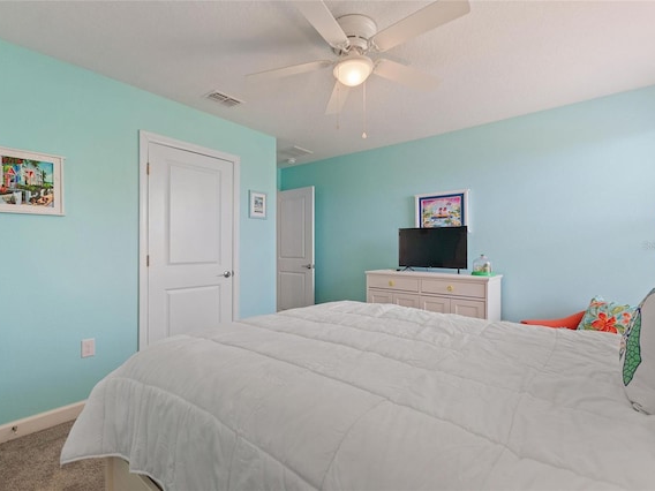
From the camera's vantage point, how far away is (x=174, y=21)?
1.83 metres

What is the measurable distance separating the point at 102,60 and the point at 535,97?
332 cm

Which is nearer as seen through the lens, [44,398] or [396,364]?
[396,364]

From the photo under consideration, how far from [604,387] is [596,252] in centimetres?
254

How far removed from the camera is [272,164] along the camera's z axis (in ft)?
12.4

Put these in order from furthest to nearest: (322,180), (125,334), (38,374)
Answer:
(322,180)
(125,334)
(38,374)

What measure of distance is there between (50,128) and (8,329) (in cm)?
131

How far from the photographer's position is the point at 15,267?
2.00 meters

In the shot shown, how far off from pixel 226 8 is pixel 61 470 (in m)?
2.56

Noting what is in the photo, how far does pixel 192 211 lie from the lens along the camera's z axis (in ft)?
9.89

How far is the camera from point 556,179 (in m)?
3.11

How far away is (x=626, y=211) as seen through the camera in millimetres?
2807

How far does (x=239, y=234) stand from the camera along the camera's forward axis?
3.42 metres

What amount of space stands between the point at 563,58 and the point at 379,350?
2361 mm

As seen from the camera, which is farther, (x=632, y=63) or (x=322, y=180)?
(x=322, y=180)

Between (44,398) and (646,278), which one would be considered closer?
(44,398)

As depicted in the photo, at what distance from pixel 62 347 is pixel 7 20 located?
1.98 metres

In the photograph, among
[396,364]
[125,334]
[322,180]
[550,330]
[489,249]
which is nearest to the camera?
[396,364]

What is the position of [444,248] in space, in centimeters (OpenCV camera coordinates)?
(120, 3, 352)

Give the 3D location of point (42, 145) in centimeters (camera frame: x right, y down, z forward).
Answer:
(-187, -65, 212)

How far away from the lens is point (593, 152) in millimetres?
2946

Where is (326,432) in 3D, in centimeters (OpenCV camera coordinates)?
(0, 43, 77)

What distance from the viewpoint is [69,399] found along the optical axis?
2.22m
